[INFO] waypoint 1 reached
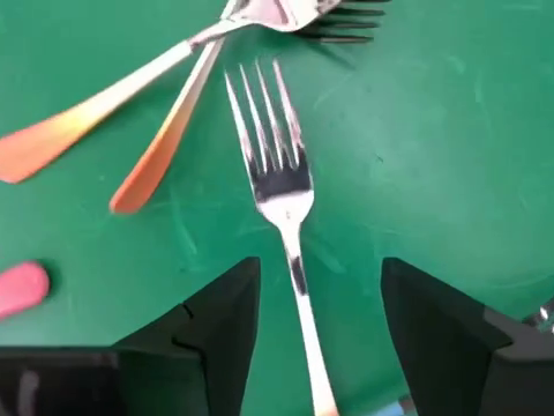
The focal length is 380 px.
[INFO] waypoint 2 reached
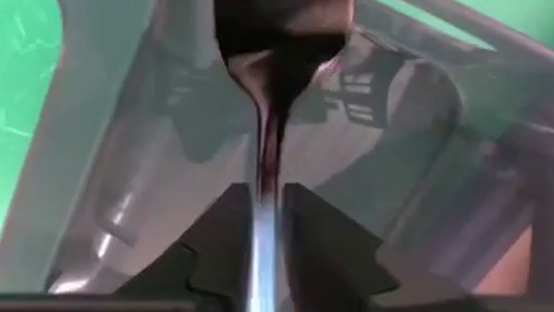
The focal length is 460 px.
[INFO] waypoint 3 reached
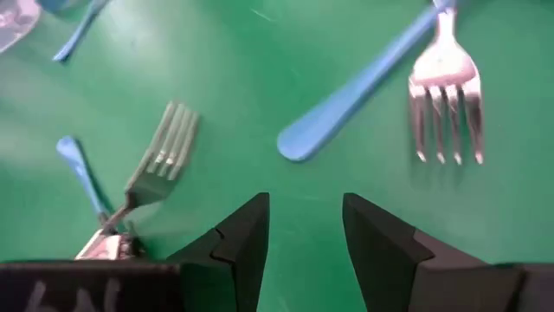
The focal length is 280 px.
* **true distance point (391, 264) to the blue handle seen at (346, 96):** 0.10 metres.
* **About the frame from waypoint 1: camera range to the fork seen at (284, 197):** 0.16 metres.
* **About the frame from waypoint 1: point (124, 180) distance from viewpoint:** 0.17 metres.
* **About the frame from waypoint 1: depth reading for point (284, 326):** 0.16 metres.
